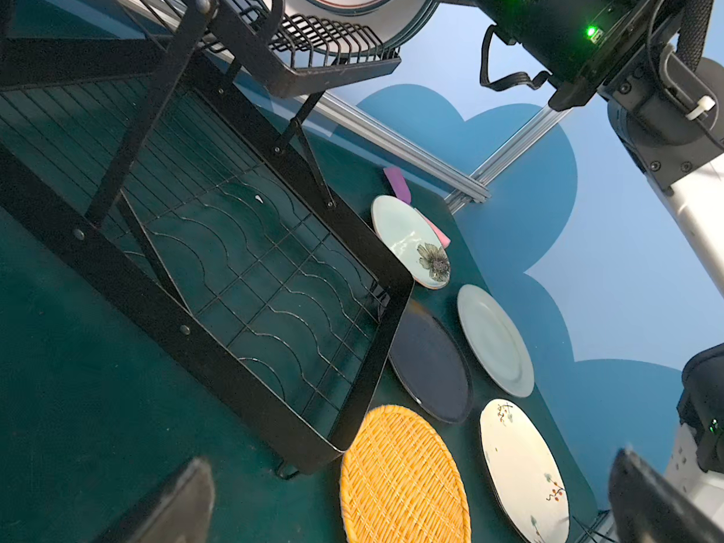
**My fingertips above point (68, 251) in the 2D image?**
no

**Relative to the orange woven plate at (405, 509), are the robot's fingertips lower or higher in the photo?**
higher

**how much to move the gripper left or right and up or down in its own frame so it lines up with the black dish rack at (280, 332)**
left 13.2 cm; down 17.5 cm

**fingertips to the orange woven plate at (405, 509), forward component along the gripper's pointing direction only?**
18.7 cm

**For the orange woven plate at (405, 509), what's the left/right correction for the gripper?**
left 0.2 cm

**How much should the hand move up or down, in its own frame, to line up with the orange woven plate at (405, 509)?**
down 32.0 cm

